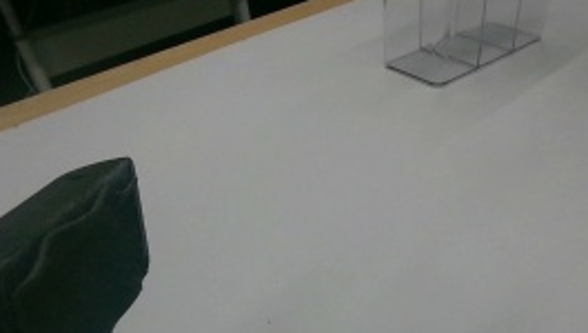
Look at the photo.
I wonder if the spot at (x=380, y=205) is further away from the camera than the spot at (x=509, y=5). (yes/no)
No
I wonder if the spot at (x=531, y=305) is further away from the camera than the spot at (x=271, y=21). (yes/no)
No
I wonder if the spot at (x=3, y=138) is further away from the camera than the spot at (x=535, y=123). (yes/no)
Yes
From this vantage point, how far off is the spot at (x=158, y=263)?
9.1 in
